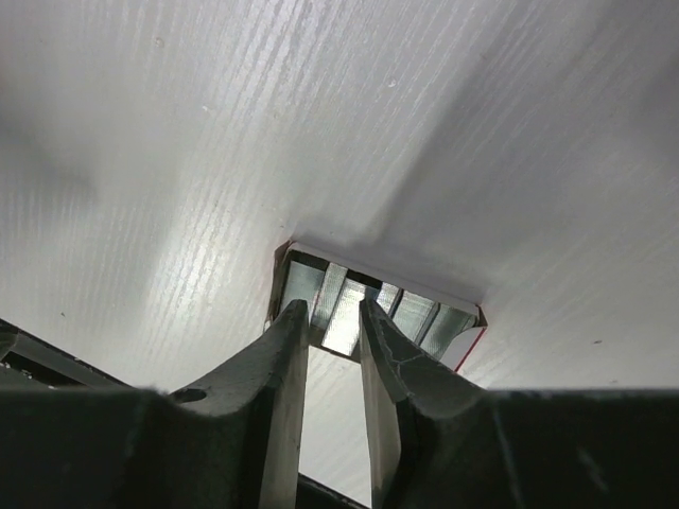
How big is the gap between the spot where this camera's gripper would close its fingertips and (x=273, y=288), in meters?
0.029

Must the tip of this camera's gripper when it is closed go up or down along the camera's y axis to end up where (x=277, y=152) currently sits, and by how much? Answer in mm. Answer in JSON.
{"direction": "up", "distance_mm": 48}

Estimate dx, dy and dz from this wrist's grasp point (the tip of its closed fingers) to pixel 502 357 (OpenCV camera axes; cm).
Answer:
(6.1, 2.0, 1.6)

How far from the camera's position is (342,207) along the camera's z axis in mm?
145

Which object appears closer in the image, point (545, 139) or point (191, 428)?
point (191, 428)

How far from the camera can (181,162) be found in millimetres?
150

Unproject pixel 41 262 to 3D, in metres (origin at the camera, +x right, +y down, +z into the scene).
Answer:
(-0.132, 0.004, 0.201)

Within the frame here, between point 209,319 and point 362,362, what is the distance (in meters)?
0.084

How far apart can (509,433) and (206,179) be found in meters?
0.137

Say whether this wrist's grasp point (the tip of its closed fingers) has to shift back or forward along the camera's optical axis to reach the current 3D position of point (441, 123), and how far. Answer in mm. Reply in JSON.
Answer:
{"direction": "back", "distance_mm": 28}

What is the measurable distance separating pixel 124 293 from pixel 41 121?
0.251ft

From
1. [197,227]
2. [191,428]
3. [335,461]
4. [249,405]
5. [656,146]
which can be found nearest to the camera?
[191,428]

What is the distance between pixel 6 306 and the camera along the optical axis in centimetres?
23.0

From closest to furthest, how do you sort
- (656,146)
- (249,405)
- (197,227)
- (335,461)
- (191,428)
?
(191,428) < (249,405) < (656,146) < (197,227) < (335,461)

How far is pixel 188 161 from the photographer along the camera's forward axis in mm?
149

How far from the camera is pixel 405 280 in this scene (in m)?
0.155

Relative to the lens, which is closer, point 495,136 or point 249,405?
point 249,405

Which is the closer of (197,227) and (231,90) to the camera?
(231,90)

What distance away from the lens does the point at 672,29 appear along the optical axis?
9.7 centimetres

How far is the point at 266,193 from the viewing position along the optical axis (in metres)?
0.149

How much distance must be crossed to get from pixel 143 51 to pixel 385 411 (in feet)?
0.389

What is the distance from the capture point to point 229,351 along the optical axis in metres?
0.204

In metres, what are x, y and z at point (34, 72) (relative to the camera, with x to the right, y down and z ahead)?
(-0.097, -0.058, 0.144)

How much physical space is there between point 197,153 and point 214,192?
0.014 m

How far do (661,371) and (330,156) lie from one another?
0.426 feet

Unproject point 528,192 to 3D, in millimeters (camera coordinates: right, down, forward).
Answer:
(52, -17, 127)

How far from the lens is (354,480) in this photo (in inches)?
9.71
